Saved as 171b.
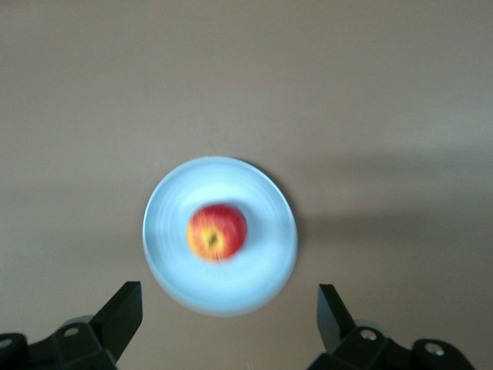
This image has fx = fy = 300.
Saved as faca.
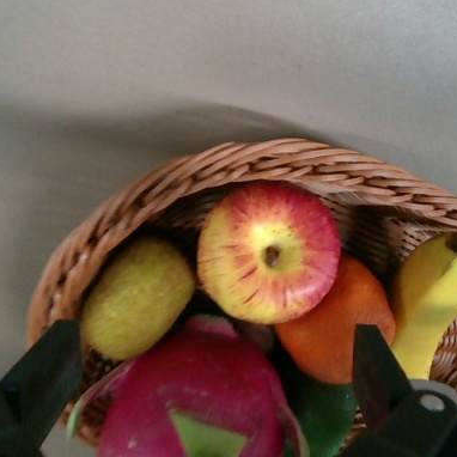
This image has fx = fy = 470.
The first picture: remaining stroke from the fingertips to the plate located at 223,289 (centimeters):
22.6
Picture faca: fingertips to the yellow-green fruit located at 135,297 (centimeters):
7.3
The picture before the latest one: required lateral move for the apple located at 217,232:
left
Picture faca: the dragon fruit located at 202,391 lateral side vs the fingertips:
left
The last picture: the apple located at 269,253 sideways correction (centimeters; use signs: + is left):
-2.1
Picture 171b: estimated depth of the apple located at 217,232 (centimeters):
33.6
